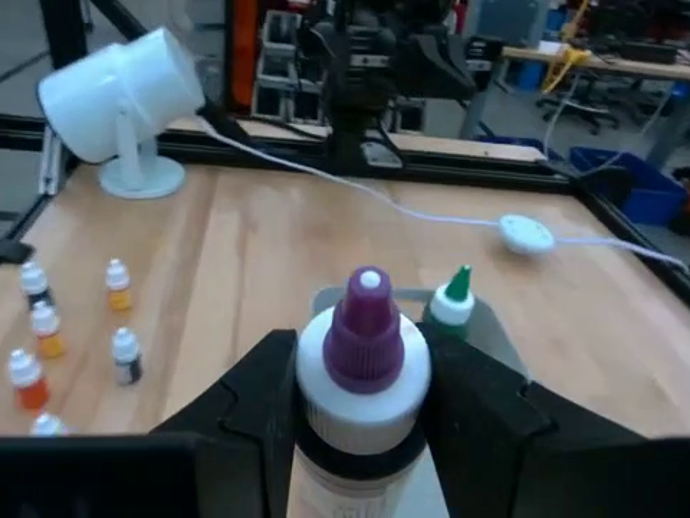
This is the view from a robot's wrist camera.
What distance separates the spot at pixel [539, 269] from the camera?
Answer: 55.7cm.
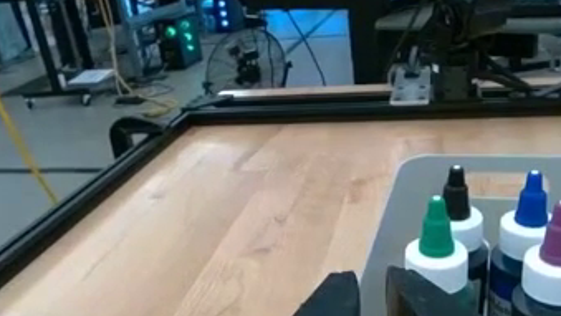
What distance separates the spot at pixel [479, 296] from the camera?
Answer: 25.4cm.
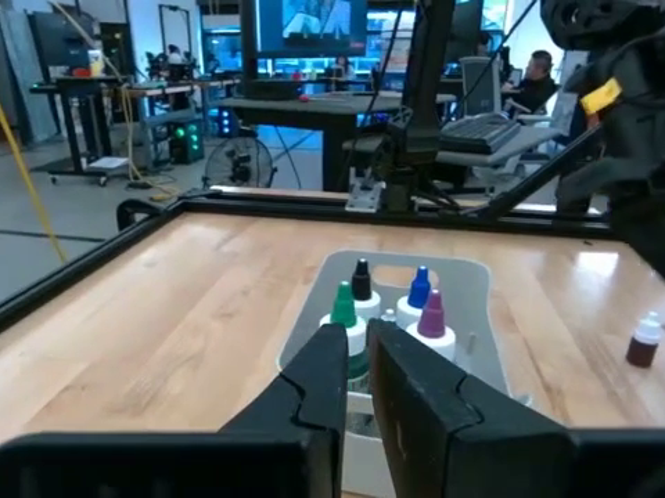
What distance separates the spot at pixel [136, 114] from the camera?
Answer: 399.4cm.
